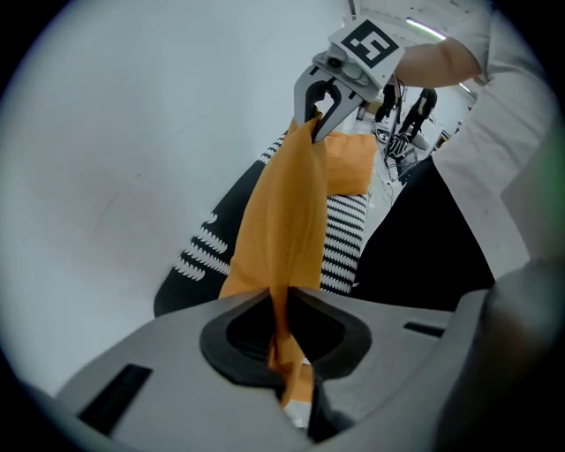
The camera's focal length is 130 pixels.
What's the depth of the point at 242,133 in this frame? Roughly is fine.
It's about 19 in away.
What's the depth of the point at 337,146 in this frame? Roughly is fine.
It's about 26 in away.
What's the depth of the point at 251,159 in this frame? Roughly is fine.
It's about 23 in away.
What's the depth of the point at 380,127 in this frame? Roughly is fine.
It's about 88 in away.
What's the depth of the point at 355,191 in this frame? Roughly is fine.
It's about 31 in away.
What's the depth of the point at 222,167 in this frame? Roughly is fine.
It's about 17 in away.
